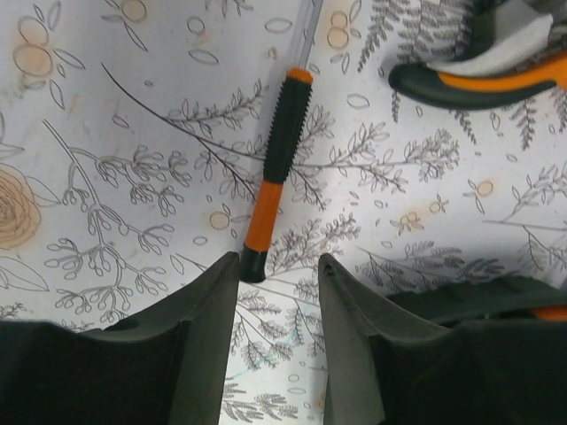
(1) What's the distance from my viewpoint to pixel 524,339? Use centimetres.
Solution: ~3.3 centimeters.
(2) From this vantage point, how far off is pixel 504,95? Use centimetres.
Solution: ~13.9 centimeters.
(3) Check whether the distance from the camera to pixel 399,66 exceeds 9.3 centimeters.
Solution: Yes.
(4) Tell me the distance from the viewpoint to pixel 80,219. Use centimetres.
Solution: ~15.1 centimeters.
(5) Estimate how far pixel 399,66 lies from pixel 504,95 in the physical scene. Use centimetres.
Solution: ~4.6 centimeters.
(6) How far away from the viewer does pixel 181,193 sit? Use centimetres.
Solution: ~15.3 centimeters.
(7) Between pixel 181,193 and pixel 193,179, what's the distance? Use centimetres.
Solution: ~0.9 centimeters.
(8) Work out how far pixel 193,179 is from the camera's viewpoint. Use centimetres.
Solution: ~15.1 centimeters.
